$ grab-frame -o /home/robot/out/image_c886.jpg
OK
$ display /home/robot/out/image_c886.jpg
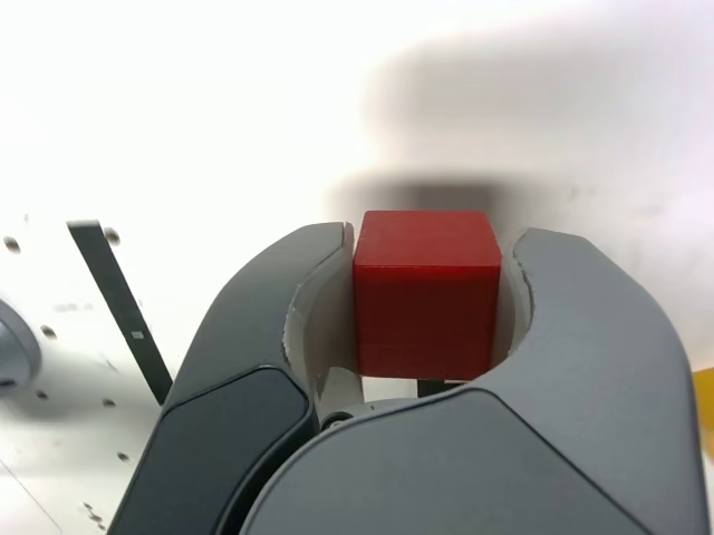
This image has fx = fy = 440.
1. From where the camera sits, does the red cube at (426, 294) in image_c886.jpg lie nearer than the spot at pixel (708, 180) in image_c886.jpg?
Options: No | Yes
Yes
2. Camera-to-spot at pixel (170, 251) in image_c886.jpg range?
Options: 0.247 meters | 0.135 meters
0.247 meters
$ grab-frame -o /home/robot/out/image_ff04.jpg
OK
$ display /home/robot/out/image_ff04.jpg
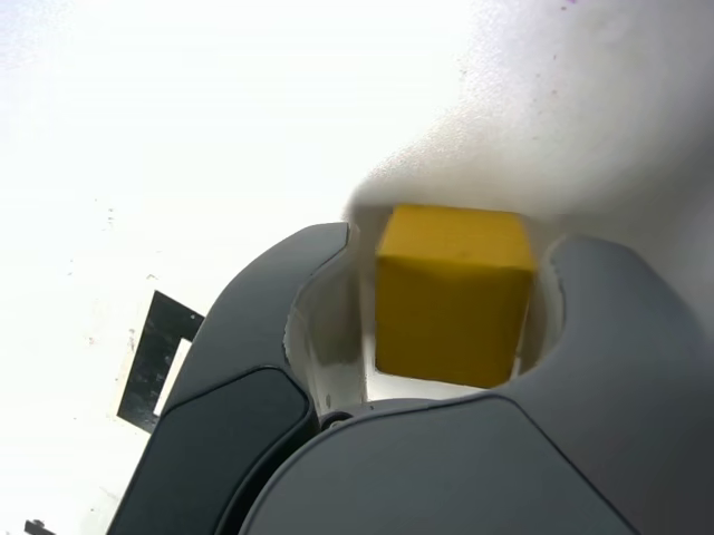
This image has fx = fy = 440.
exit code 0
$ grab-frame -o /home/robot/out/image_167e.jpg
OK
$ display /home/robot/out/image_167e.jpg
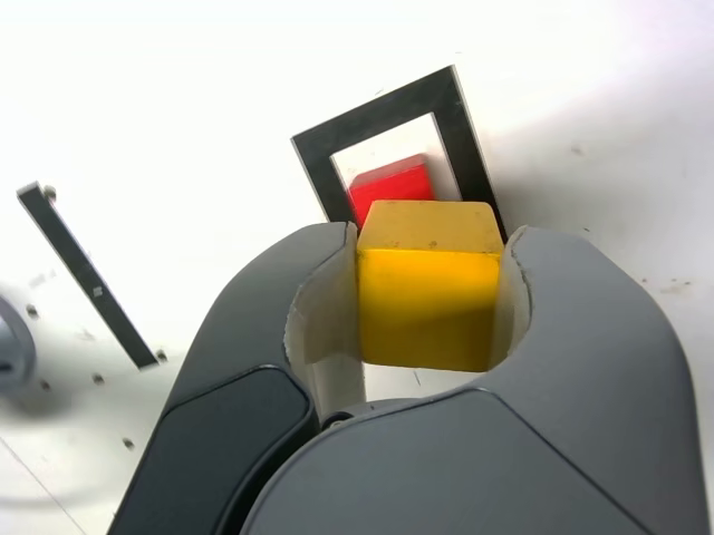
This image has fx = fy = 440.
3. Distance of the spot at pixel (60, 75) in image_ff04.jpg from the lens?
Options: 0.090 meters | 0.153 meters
0.153 meters
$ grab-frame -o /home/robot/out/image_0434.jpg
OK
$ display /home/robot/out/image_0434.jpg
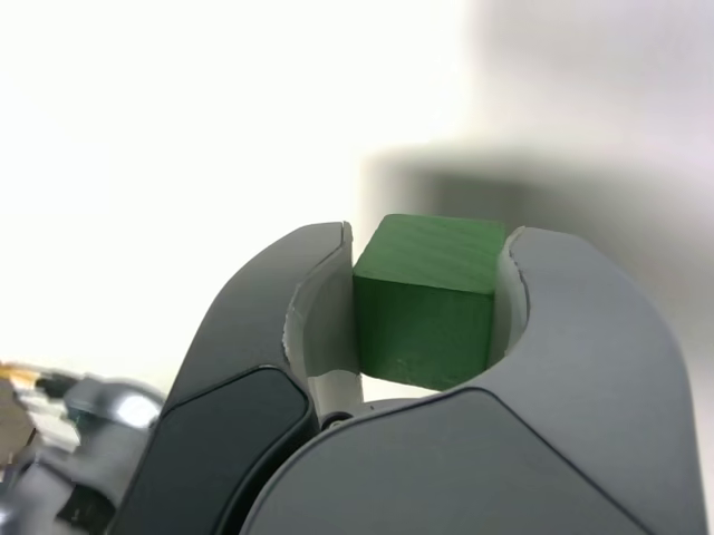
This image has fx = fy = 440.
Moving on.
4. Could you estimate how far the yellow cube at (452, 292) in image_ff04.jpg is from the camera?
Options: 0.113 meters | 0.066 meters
0.113 meters
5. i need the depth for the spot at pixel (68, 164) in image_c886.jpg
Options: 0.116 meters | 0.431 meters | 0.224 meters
0.224 meters
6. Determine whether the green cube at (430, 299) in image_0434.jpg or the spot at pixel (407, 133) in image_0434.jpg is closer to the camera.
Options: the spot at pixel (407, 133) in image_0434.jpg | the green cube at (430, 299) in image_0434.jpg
the green cube at (430, 299) in image_0434.jpg
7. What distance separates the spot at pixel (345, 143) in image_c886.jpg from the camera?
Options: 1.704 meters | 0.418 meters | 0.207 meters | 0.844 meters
0.207 meters
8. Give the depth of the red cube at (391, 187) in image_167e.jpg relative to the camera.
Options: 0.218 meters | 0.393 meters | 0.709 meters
0.218 meters
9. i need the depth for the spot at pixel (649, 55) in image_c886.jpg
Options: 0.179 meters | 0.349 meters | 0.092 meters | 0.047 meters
0.179 meters
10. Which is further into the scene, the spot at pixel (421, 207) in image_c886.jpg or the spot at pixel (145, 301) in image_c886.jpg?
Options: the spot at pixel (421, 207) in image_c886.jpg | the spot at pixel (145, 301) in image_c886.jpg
the spot at pixel (145, 301) in image_c886.jpg
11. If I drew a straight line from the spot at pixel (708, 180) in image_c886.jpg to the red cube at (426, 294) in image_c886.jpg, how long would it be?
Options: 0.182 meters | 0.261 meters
0.182 meters
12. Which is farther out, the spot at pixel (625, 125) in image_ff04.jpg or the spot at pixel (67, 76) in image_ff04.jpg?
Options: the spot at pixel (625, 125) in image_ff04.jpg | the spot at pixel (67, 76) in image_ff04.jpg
the spot at pixel (67, 76) in image_ff04.jpg
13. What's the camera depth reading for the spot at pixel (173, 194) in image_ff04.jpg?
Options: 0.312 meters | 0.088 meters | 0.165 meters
0.165 meters
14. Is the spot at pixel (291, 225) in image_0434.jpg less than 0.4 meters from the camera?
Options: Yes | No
Yes
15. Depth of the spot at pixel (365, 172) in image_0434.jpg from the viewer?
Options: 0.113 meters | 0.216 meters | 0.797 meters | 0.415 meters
0.216 meters
